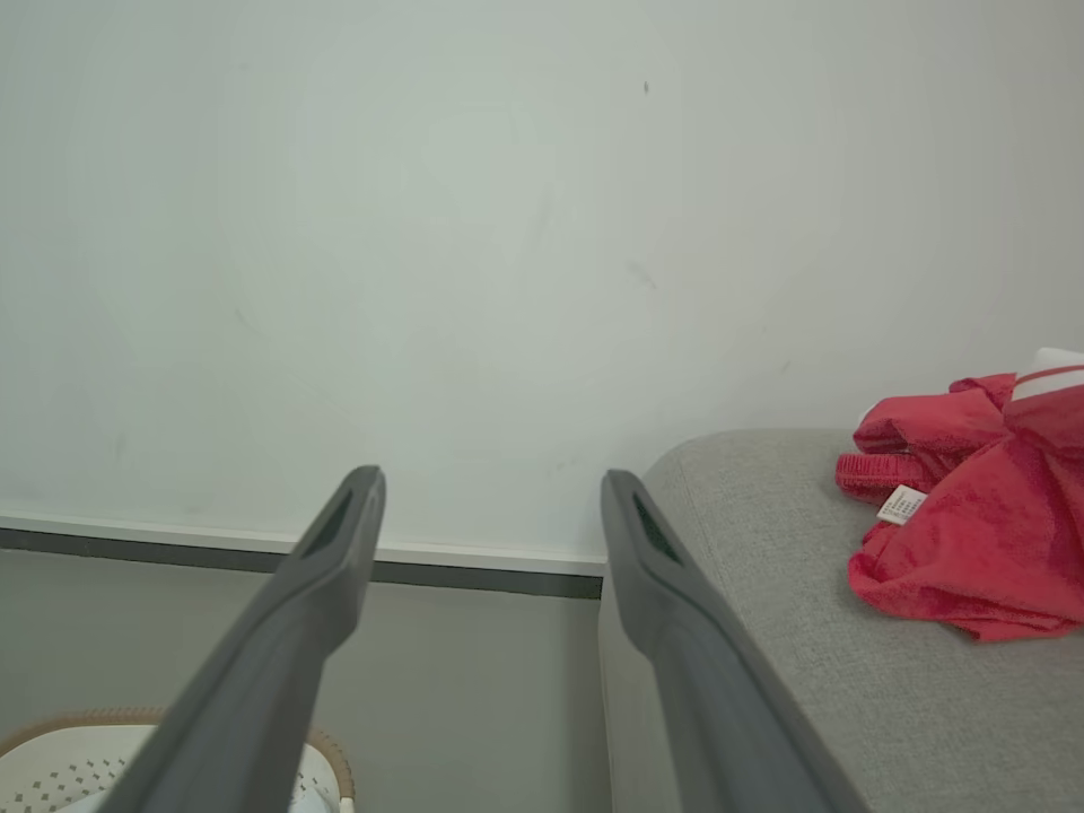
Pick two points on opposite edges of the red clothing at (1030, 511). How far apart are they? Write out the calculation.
Real size ≈ 12.4 cm
Edge pixels: (1030, 375), (1030, 636)
Apparent size = 636 - 375 = 261 px
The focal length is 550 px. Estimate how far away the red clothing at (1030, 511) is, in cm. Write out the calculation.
Distance from the camera = focal length · real size / apparent size = 550 · 12.4 / 261 = 26.1 cm
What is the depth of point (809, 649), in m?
0.27
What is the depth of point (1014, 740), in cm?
20.5
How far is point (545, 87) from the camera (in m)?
0.47
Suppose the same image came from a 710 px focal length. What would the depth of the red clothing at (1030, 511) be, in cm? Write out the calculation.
Distance from the camera = focal length · real size / apparent size = 710 · 12.4 / 261 = 33.7 cm
